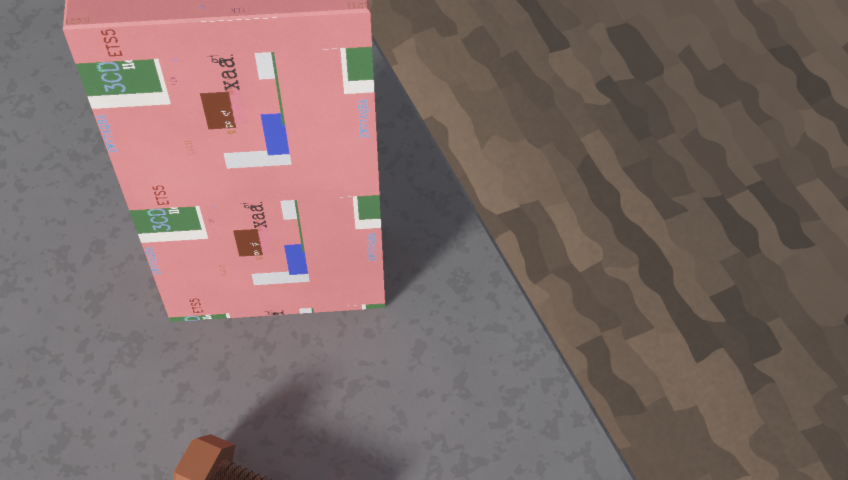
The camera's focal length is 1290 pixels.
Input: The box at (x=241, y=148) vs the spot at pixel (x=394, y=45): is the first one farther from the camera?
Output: no
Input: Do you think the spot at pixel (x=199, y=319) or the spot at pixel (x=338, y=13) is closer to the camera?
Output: spot at pixel (x=338, y=13)
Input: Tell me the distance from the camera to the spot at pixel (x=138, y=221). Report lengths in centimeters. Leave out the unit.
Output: 44.3
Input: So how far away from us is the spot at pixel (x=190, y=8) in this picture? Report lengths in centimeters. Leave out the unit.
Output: 35.8
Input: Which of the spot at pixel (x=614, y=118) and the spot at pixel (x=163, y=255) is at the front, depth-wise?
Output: spot at pixel (x=163, y=255)
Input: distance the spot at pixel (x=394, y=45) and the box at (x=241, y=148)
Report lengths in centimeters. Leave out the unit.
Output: 114.4
